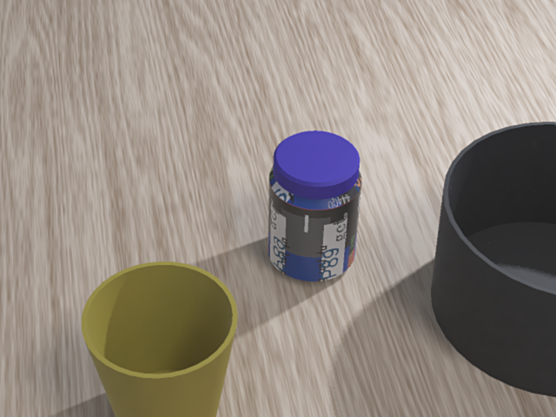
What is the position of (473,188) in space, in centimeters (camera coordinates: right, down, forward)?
(13.8, -1.4, 78.8)

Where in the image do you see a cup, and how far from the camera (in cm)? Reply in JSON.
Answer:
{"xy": [161, 339], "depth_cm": 70.9}

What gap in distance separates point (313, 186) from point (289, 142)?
4.6 centimetres

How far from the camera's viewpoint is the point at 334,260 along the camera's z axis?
30.46 inches

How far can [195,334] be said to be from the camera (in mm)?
702

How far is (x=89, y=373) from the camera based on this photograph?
2.382 feet

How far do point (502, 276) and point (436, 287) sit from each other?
0.091m

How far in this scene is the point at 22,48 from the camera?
99.7 centimetres

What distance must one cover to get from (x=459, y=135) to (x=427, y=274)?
6.49 inches

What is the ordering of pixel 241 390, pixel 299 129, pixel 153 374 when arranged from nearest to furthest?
pixel 153 374
pixel 241 390
pixel 299 129

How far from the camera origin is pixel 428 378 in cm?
72.9

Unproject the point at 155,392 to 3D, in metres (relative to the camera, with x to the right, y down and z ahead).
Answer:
(-0.069, 0.103, 0.625)

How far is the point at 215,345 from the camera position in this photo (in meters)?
0.689

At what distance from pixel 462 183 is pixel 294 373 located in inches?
6.95

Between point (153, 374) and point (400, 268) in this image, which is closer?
point (153, 374)

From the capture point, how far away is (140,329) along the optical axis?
0.700 m

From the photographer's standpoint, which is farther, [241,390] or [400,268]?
[400,268]

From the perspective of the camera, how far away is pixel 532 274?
2.606 feet
